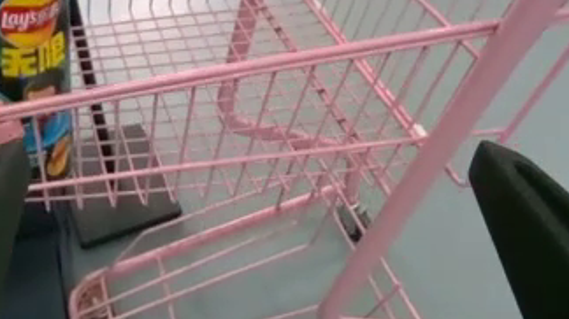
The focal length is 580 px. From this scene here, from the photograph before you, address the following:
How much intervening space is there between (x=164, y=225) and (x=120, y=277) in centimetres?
12.8

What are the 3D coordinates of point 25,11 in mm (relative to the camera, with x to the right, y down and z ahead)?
(-160, -92, 340)

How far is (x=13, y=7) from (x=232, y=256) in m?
0.88

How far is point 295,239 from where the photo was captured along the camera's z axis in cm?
121.0

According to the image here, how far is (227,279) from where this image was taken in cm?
112.2

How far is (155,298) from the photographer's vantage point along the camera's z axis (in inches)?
41.74

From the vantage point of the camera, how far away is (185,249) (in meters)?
1.13

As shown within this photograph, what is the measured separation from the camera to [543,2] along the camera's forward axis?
1.321 feet

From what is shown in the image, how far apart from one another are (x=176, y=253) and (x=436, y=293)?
529 mm

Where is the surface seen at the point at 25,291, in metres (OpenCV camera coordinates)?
(-0.427, 0.219, 0.892)

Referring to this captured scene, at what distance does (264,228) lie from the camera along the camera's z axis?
1202 mm

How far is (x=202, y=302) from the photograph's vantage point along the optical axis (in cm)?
109.0

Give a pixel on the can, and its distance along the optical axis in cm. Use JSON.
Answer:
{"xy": [16, 21], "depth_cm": 34.1}

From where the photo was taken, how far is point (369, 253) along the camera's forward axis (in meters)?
0.57
